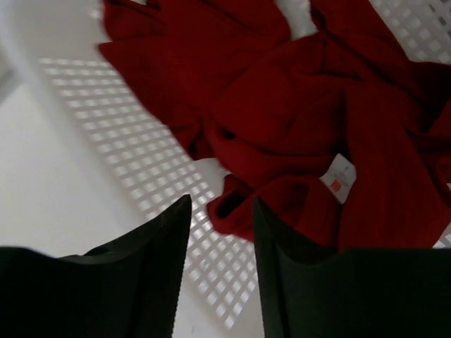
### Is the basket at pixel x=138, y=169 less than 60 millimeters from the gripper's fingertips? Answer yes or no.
no

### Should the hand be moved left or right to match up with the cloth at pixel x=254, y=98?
right

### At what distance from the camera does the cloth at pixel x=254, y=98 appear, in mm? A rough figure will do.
210 millimeters

